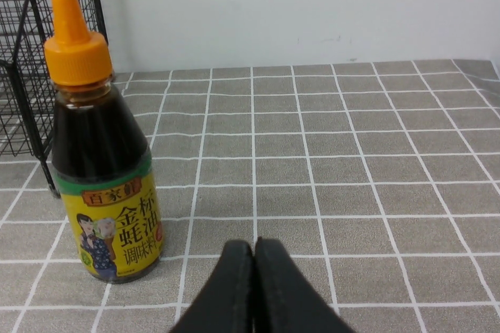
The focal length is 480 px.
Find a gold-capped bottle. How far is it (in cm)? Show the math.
Location: (101, 148)
Edges: (52, 141), (138, 125)
Size in the image = √((138 − 52)² + (141 − 125)²) = 87 px
Actual size ≈ 4.8 cm
Depth = focal length × actual size / size in the image = 480 × 4.8 / 87 = 26.5 cm
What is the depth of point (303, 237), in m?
0.351
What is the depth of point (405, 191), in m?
0.391
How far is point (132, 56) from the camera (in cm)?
59.6
